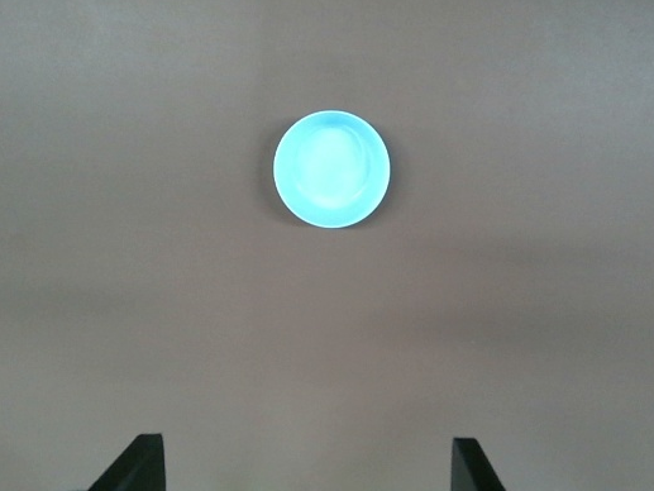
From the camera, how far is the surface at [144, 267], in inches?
22.9 in
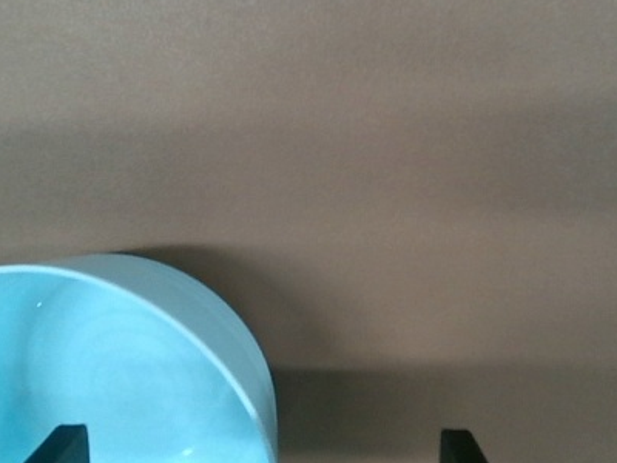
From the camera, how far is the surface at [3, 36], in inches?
7.0 in
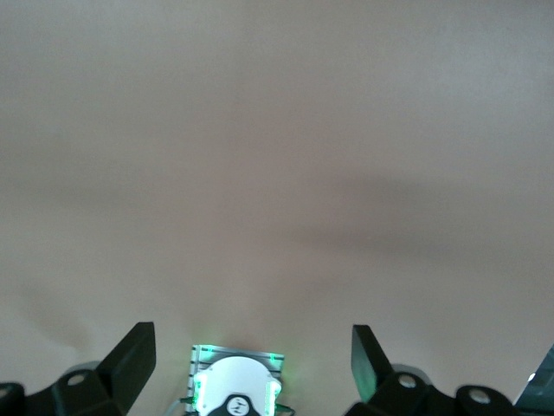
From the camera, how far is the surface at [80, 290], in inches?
25.2 in
